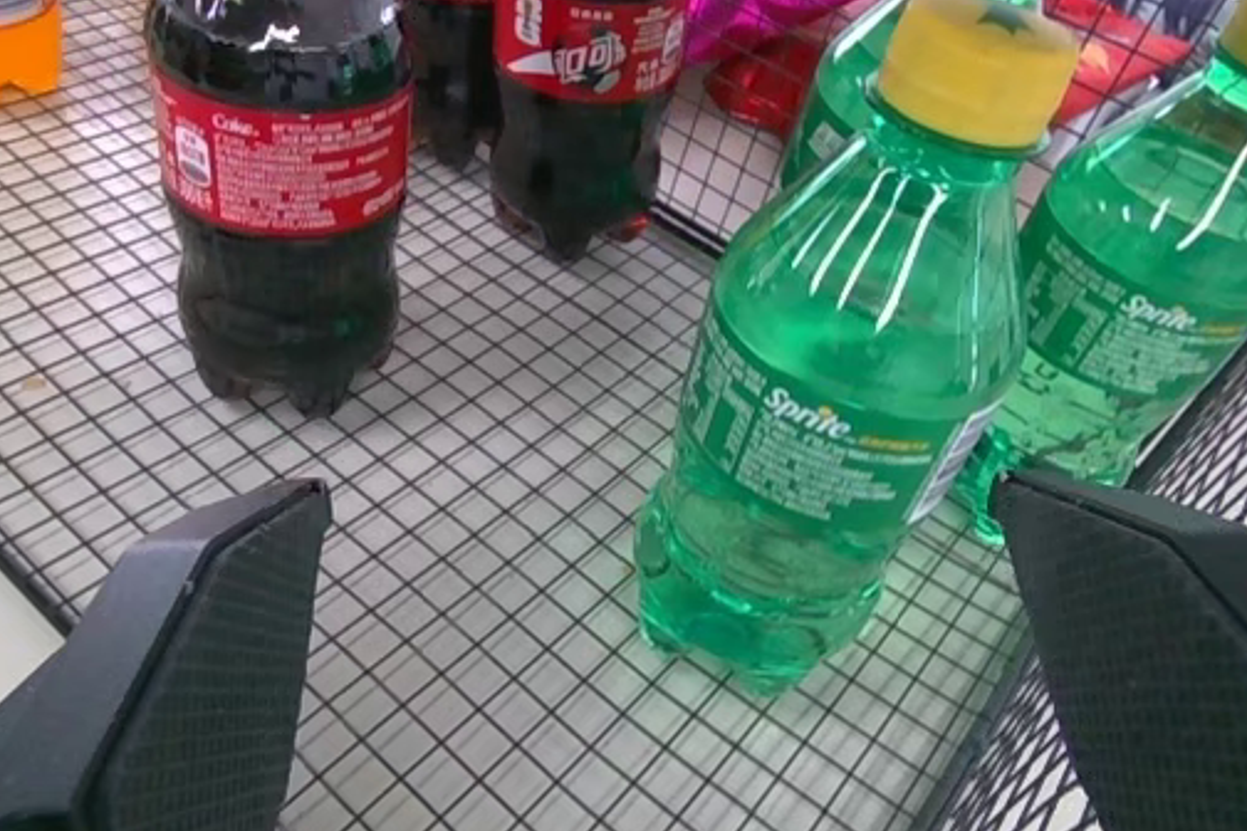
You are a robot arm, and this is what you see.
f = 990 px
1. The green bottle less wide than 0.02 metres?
No.
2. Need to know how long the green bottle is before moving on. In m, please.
Roughly 0.157 metres.
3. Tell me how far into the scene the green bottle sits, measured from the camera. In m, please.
Roughly 0.176 metres.
